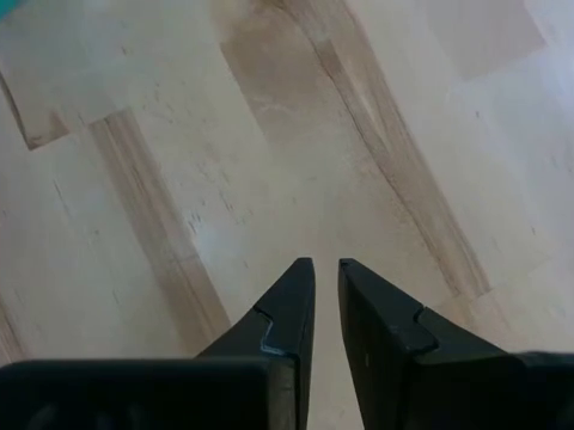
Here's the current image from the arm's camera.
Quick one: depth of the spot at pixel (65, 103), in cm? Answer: 16.1 cm
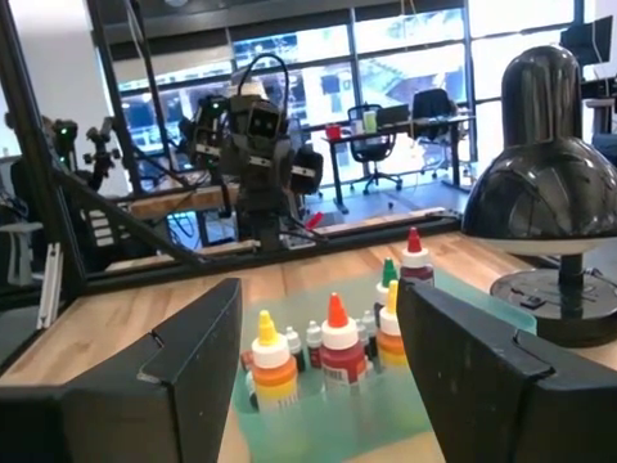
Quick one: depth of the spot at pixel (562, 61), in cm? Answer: 34.3 cm
